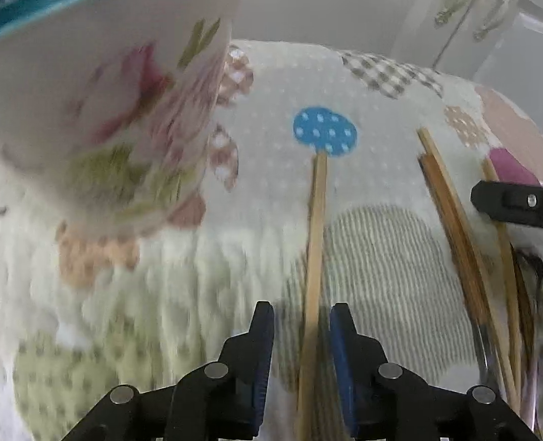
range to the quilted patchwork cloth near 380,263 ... 5.7 in
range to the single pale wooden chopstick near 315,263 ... 5.5 in
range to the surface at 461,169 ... 7.6 in
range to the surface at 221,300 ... 5.0 in
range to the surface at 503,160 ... 8.3 in
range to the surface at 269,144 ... 6.8 in
